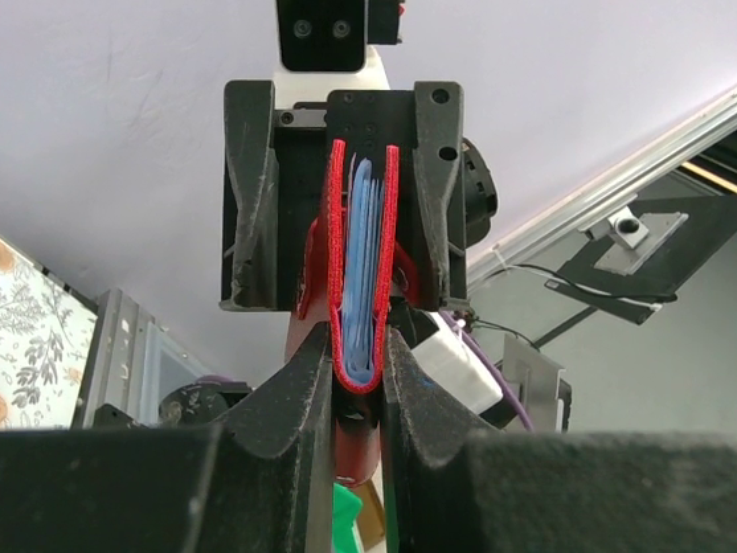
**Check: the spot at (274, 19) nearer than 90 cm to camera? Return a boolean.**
True

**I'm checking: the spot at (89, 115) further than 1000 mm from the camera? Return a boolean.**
False

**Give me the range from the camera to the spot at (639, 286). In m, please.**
0.686 m

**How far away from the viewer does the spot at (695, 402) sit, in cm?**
239.9 cm

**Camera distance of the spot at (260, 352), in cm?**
79.1 cm

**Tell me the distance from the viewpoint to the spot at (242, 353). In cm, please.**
78.3 cm

